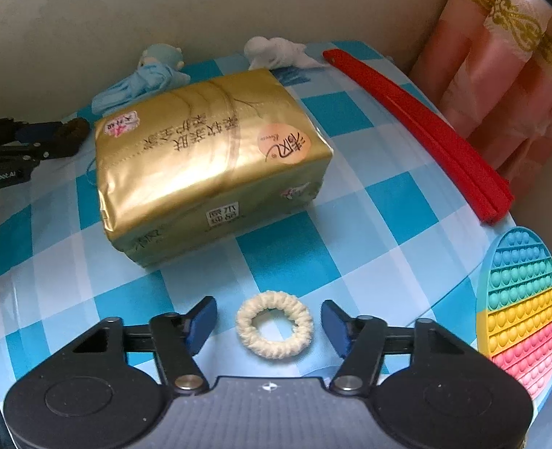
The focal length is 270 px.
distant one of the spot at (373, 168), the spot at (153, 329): spot at (373, 168)
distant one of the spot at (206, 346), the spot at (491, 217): spot at (491, 217)
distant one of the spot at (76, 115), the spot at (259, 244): spot at (76, 115)
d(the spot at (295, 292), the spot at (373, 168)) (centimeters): 13
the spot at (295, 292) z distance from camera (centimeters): 18
